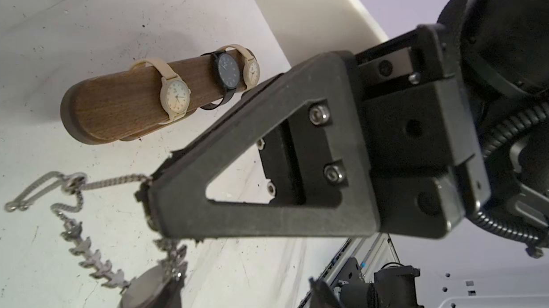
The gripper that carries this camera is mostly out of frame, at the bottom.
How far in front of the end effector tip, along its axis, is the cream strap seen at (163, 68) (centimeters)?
21.1 cm more.
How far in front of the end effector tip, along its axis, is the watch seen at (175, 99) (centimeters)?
20.0 cm more.
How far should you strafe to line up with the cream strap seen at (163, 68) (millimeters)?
My estimate is 80 mm to the left.
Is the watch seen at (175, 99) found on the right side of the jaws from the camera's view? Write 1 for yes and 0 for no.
0
